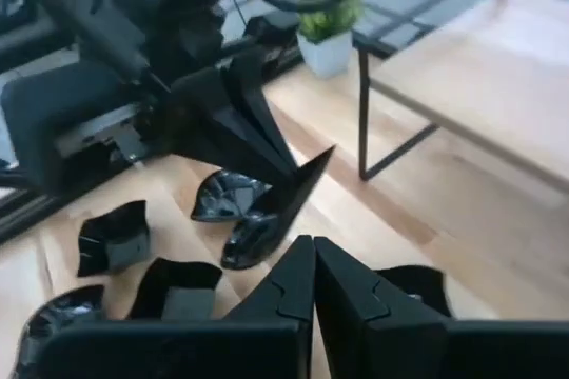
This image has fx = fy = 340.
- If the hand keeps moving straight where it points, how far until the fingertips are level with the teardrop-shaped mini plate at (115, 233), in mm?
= 277
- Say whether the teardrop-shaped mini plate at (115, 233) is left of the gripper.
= Yes.
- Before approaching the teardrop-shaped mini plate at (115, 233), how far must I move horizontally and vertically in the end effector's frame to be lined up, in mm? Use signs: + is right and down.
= -213, 139
